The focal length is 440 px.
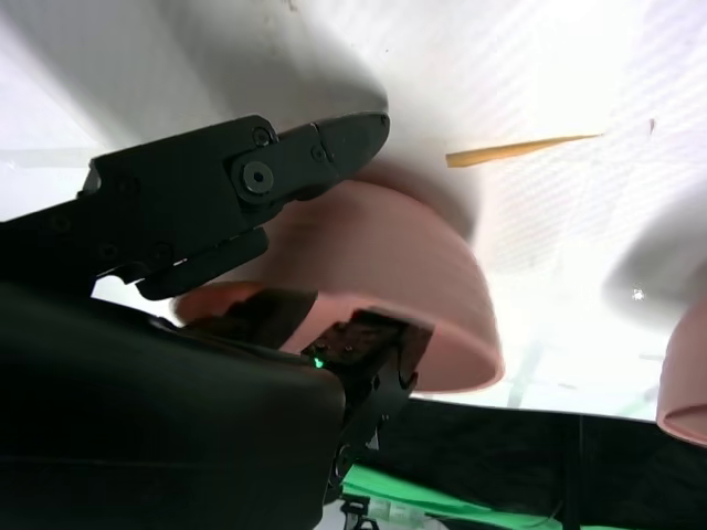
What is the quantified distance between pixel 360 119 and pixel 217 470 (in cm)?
8.8

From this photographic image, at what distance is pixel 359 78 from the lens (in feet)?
0.44

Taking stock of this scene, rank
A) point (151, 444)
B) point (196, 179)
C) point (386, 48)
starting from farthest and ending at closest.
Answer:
point (386, 48) > point (196, 179) > point (151, 444)

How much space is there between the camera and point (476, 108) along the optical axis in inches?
5.48

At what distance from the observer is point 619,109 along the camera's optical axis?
0.14 meters

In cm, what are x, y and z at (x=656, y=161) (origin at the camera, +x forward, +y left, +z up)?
(14.9, -10.4, 3.7)

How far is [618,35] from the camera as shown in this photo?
115 millimetres

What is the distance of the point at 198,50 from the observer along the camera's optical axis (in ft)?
0.44

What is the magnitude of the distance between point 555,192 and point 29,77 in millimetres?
198

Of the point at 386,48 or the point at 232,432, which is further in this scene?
the point at 386,48

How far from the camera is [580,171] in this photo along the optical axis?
0.513 feet

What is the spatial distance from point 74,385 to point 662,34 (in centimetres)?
15.0

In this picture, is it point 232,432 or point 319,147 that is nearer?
point 232,432

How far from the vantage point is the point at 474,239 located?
20.2cm

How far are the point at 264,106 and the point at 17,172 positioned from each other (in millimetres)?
147

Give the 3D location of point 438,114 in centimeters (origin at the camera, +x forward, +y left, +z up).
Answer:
(14.3, -2.7, 5.1)

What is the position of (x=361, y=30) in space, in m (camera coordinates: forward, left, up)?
(0.121, -0.001, 0.066)

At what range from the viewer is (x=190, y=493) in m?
0.06

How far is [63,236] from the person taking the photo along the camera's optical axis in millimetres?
67

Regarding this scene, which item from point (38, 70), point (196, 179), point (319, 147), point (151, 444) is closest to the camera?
point (151, 444)

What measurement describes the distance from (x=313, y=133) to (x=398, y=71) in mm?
46

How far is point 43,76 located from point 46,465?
156 mm

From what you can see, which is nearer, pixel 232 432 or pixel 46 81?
pixel 232 432
